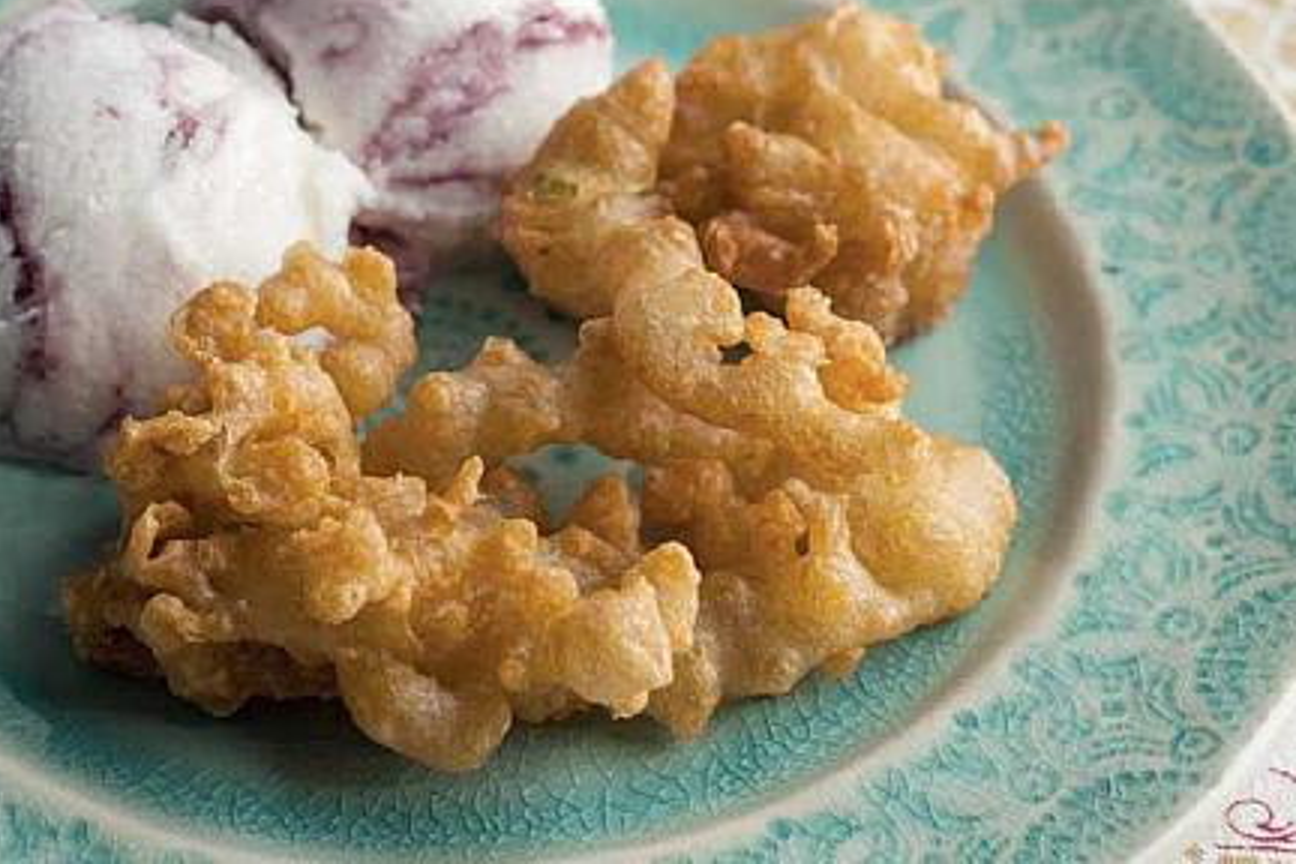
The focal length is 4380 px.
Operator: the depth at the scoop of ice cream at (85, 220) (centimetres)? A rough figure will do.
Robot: 54
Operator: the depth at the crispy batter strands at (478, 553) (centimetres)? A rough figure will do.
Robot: 50
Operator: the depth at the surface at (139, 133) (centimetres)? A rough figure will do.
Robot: 54
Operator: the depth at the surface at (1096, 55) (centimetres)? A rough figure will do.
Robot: 60
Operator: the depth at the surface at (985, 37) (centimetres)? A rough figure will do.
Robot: 61
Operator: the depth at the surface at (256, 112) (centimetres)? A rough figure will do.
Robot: 55
